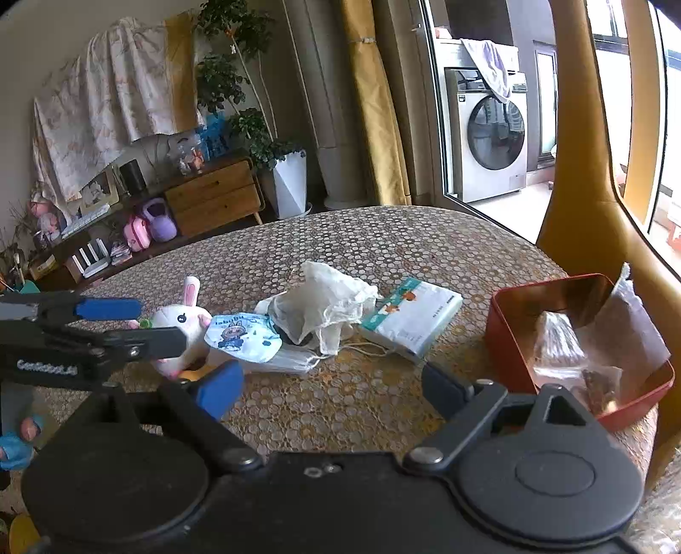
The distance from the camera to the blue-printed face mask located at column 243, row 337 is 35.2 cm.
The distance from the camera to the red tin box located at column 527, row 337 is 32.3 cm.
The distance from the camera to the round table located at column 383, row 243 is 55.9 cm.
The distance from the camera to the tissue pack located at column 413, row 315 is 37.2 cm.
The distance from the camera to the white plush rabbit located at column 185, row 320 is 36.8 cm.
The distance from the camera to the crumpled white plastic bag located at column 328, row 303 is 37.2 cm.
